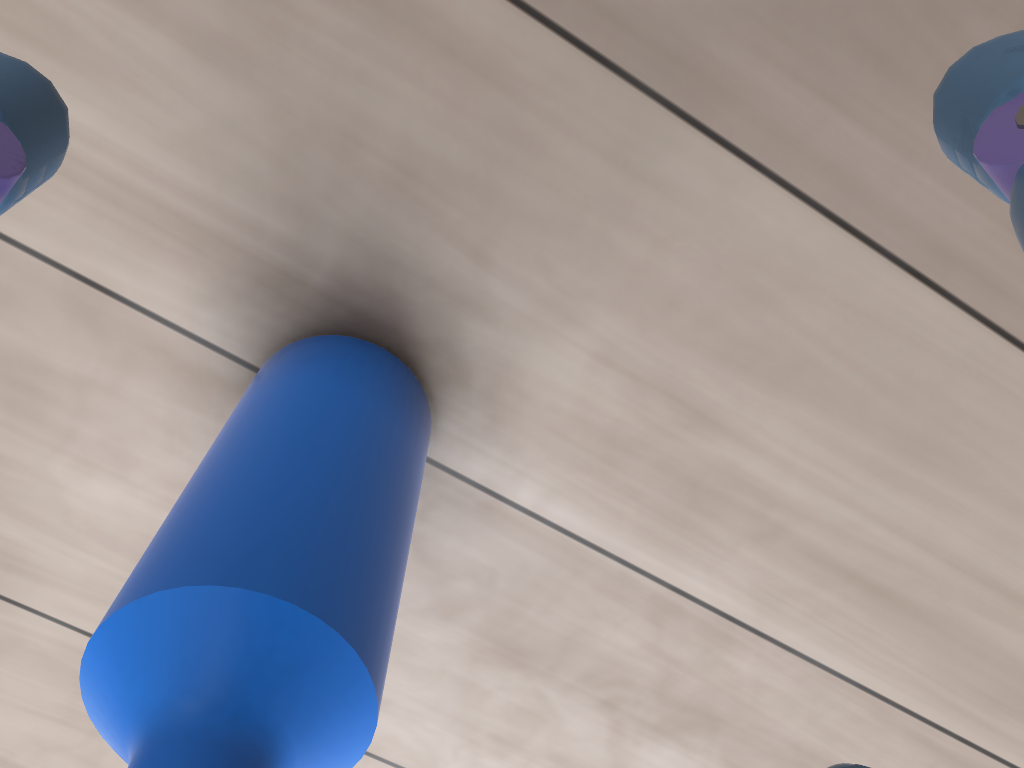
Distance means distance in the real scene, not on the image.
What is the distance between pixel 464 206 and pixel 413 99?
0.119ft

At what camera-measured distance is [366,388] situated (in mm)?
269

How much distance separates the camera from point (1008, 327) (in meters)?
0.297

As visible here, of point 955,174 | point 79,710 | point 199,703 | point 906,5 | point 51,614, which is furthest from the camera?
point 79,710

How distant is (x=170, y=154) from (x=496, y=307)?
0.376 ft

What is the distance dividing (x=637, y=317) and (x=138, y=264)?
0.554 feet

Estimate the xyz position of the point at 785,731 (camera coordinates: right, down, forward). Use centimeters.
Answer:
(12.1, 15.4, 38.3)

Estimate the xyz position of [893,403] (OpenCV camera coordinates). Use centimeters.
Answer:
(13.7, 0.7, 31.0)

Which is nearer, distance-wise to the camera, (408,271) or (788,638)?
(408,271)

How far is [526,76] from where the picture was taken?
262 mm

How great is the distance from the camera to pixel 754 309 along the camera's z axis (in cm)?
29.4

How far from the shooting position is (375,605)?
0.668 ft

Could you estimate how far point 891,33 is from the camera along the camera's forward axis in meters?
0.255

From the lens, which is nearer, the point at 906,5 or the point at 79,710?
the point at 906,5

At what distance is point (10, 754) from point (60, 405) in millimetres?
191

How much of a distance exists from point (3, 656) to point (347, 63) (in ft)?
0.952

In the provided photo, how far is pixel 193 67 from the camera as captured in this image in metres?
0.261

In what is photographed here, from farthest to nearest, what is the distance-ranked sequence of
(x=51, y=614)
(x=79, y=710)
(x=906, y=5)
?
(x=79, y=710) > (x=51, y=614) > (x=906, y=5)

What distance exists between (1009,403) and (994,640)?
0.371 feet

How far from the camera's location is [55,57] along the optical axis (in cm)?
26.0

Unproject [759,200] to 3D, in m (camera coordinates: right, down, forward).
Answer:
(0.080, -0.059, 0.278)

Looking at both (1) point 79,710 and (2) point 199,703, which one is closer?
(2) point 199,703

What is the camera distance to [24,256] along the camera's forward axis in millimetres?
288
